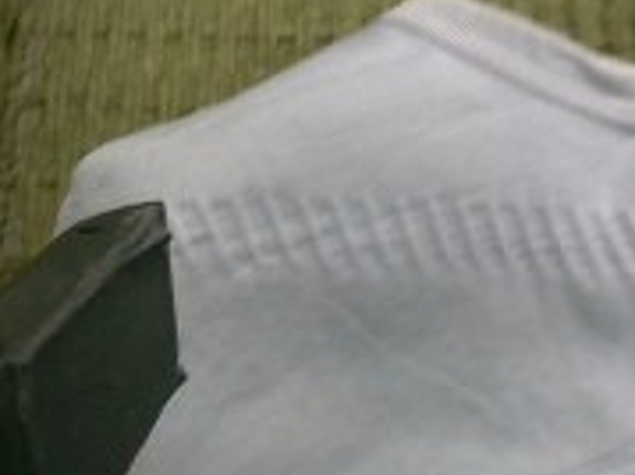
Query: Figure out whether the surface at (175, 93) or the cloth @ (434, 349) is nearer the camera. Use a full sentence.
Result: Between the cloth @ (434, 349) and the surface at (175, 93), the one that comes first in depth is the cloth @ (434, 349).
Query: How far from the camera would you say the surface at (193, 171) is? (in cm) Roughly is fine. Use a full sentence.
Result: Relative to the camera, the surface at (193, 171) sits at a depth of 17cm.
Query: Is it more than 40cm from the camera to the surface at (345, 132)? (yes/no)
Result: No
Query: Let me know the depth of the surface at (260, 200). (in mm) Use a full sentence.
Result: The estimated depth of the surface at (260, 200) from the camera is 164mm.
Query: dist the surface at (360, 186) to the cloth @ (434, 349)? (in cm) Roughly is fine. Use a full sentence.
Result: Taking depth into account, the surface at (360, 186) and the cloth @ (434, 349) are 4cm apart.
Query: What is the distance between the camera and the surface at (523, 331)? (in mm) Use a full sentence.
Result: The surface at (523, 331) has a depth from the camera of 162mm.
